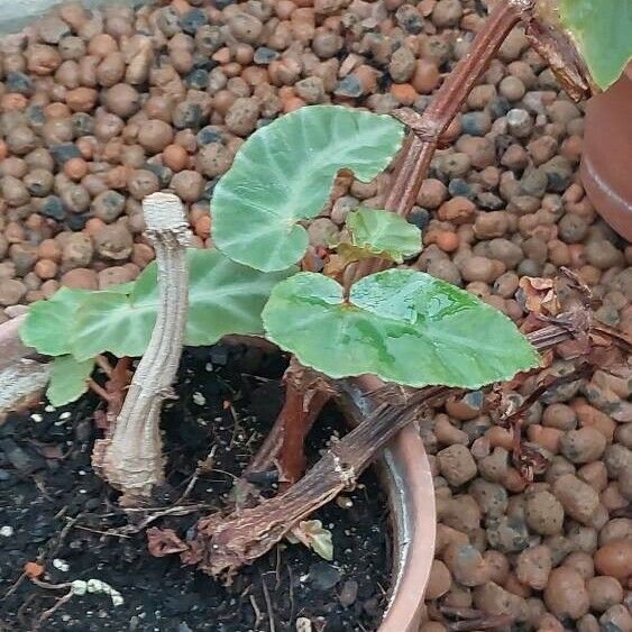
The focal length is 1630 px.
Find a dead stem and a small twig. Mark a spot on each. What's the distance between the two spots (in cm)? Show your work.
Dead stem: at (323, 476), depth ≈ 52.9 cm
Small twig: at (473, 619), depth ≈ 64.7 cm
Difference across the image ≈ 9.1 cm
Depth difference = 64.7 - 52.9 = 11.8 cm
Distance = sqrt(difference across the image^2 + depth difference^2) = sqrt(9.1^2 + 11.8^2) = 14.9 cm
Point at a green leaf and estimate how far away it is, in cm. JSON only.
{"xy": [395, 330], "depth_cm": 48.6}
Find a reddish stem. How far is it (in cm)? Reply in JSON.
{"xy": [296, 431], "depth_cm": 54.0}
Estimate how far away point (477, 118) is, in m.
0.783
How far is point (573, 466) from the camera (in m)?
0.686
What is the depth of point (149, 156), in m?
0.779
